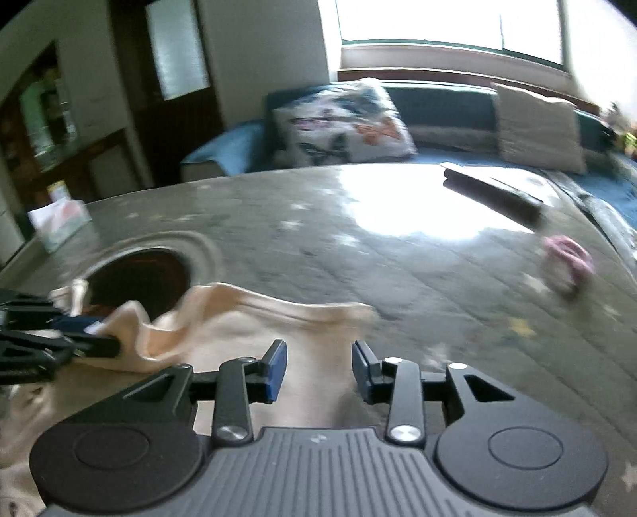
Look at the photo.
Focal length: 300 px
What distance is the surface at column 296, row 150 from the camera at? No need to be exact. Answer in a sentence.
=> The surface at column 296, row 150 lies at roughly 135 centimetres from the camera.
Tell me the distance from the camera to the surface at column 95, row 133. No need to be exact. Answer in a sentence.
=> Measured from the camera, the surface at column 95, row 133 is 194 centimetres away.
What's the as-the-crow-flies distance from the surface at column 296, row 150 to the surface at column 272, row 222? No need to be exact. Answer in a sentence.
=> A straight line from the surface at column 296, row 150 to the surface at column 272, row 222 would be 113 centimetres long.
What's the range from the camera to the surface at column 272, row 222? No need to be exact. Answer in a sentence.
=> The depth at the surface at column 272, row 222 is 36 centimetres.
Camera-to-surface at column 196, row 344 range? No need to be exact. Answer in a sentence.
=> From the viewpoint of this photo, the surface at column 196, row 344 is 19 centimetres away.
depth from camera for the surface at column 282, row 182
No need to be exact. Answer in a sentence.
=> In camera coordinates, the surface at column 282, row 182 has a depth of 45 centimetres.
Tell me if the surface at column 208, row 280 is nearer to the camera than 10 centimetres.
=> No
